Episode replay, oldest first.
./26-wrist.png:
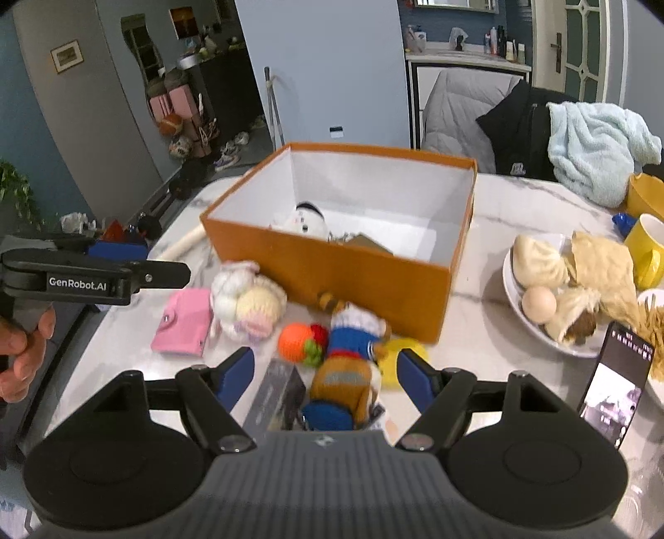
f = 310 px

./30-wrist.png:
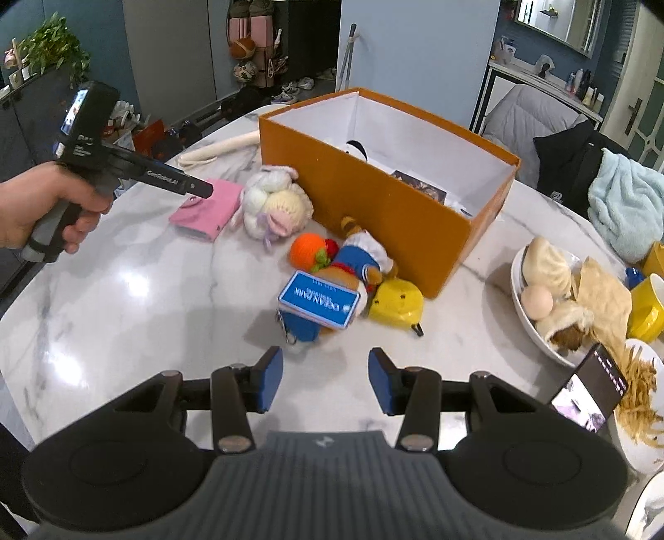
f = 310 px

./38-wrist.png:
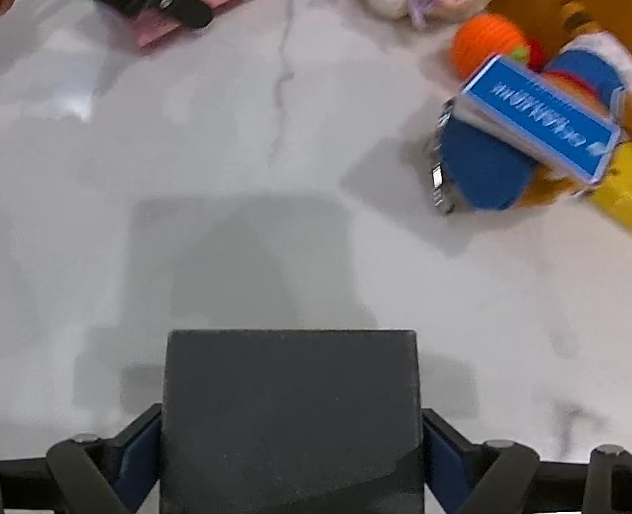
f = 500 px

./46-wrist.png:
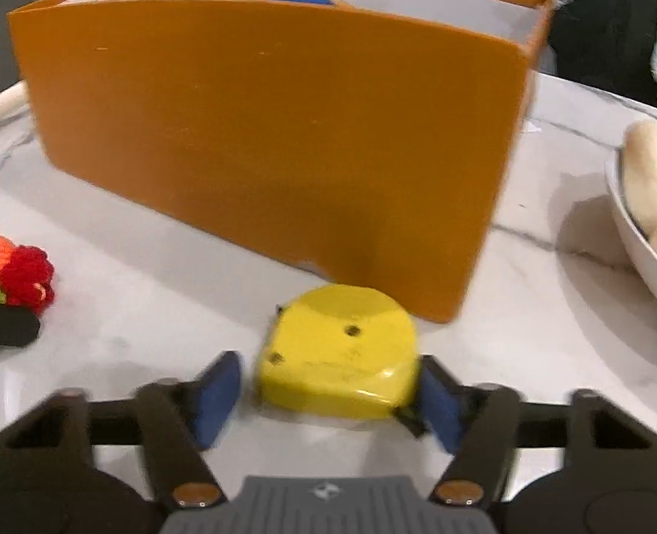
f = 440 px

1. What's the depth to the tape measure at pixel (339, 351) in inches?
around 5.2 in
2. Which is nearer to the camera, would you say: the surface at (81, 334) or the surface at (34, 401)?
the surface at (34, 401)
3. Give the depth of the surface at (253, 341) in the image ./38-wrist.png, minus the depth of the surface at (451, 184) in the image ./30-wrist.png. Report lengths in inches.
-12.8 in
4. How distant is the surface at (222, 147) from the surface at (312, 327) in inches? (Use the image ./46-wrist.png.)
around 3.1 in
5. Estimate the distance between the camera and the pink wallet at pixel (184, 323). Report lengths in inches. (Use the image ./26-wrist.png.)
around 14.4 in
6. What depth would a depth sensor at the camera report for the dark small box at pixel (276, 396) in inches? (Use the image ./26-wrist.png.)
around 9.7 in
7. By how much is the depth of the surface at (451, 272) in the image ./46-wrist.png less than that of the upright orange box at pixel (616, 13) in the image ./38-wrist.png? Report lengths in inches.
2.4 in
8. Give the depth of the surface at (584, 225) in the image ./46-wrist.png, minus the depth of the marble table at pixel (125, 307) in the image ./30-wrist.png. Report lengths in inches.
-2.9 in
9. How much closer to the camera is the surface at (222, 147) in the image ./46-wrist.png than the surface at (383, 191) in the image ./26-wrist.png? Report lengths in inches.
11.2 in
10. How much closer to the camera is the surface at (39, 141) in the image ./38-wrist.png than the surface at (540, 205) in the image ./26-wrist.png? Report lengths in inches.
7.5 in
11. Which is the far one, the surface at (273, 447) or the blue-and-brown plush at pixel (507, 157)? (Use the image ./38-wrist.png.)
the blue-and-brown plush at pixel (507, 157)
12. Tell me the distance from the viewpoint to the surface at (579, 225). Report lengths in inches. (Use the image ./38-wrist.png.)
around 8.8 in
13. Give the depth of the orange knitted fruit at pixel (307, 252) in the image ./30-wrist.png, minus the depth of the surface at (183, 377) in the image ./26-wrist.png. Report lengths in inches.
9.4 in
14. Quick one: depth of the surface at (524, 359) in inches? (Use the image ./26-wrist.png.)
around 10.9 in
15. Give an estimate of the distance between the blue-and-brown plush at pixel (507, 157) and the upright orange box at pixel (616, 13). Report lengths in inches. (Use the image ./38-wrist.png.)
around 5.3 in
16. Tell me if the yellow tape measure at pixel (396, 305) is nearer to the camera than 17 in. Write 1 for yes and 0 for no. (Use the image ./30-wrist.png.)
1
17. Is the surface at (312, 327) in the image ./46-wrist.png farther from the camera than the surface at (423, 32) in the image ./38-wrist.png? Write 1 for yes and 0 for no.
0
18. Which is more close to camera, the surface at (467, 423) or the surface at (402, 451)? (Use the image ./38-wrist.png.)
the surface at (402, 451)
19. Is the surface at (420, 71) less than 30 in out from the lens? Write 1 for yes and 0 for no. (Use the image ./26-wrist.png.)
0
